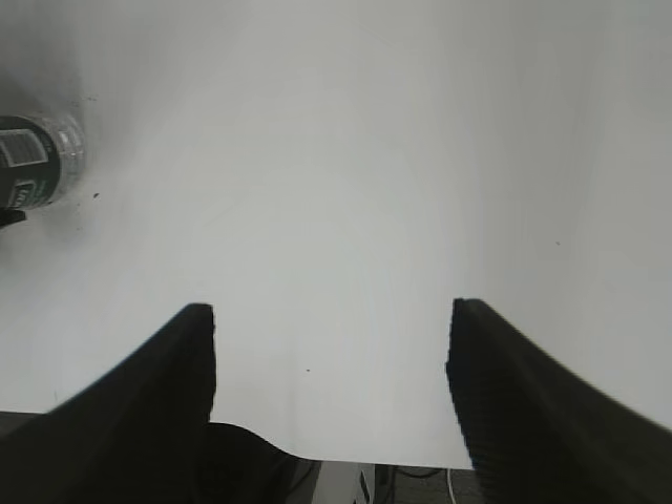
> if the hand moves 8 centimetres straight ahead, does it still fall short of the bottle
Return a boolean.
true
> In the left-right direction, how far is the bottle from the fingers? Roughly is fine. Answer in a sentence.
To be in line with the bottle, the fingertips should slide 16 centimetres to the left.
